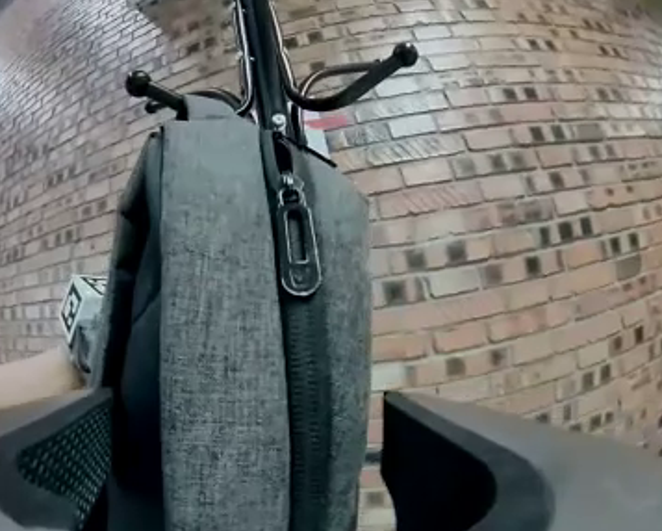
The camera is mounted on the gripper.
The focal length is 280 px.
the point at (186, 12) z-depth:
71.6 centimeters
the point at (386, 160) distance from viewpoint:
63.8 centimeters
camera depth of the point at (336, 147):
64.4 centimeters
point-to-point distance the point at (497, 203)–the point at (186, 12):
117.3 centimeters
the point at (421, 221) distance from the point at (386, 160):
15.9 centimeters
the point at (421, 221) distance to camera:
62.4 centimeters
